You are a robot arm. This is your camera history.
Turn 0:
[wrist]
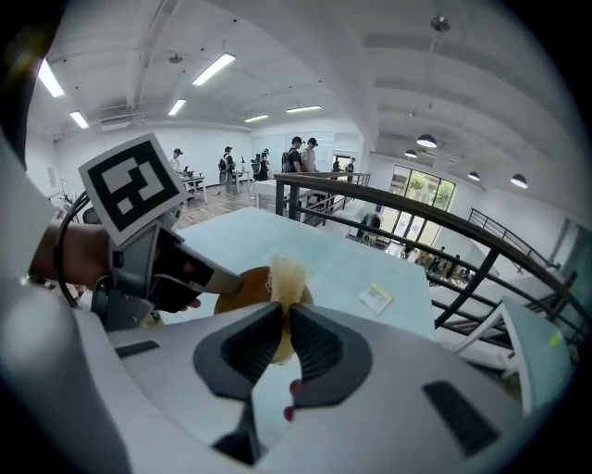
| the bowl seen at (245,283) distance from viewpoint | 17.3 cm |
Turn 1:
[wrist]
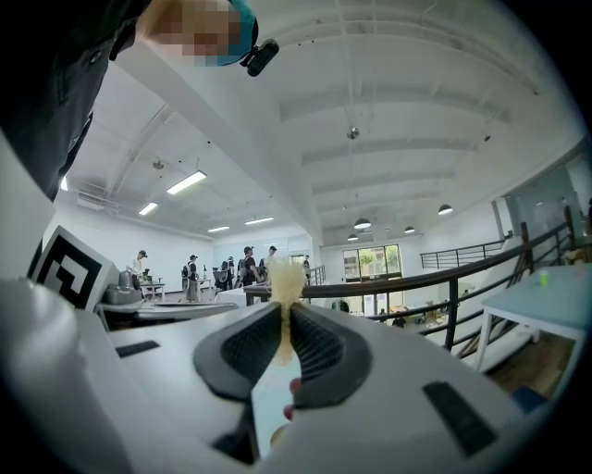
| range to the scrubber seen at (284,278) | 10.8 cm |
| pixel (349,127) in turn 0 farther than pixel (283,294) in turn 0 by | 353.1 cm |
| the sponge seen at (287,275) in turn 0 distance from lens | 10.8 cm |
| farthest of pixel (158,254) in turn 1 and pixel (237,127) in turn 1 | pixel (158,254) in turn 1 |
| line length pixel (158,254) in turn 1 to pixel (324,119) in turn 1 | 627.5 cm |
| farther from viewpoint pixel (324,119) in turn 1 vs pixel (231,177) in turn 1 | pixel (231,177) in turn 1 |
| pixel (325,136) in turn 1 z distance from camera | 241.7 cm |
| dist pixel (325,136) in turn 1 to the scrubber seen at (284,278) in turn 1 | 318.3 cm |
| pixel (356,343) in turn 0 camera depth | 5.2 cm |
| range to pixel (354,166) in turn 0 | 428.5 cm |
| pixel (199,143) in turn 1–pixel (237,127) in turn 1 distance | 216.6 cm |
